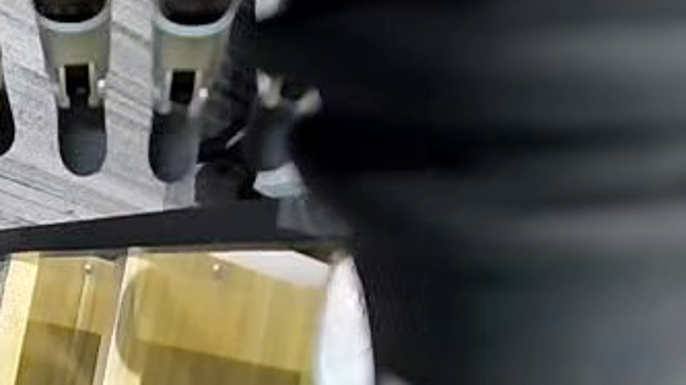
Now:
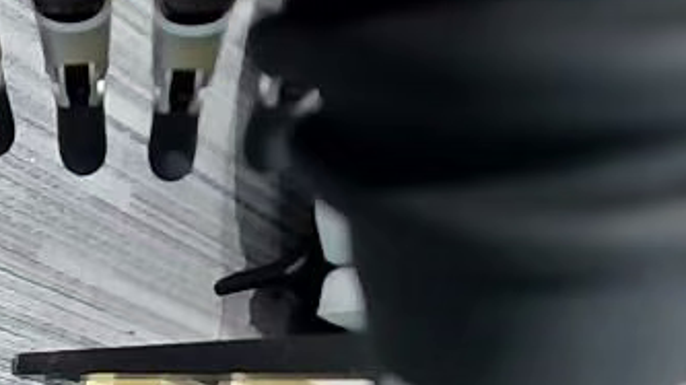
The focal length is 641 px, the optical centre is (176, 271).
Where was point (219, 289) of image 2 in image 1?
hidden
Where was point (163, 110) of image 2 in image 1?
on the gripper
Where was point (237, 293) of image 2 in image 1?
hidden
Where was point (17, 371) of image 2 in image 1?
out of view
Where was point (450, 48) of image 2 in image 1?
on the gripper
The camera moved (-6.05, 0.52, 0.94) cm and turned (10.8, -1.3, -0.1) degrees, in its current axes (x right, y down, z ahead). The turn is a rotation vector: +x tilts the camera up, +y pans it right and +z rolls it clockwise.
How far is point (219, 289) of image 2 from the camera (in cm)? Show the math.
Same point in image 1: hidden, so can't triangulate
Estimated depth ≈ 85.2 cm
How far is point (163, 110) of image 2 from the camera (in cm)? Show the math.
Same point in image 1: it moves with the camera, so can't triangulate
Estimated depth ≈ 16.5 cm
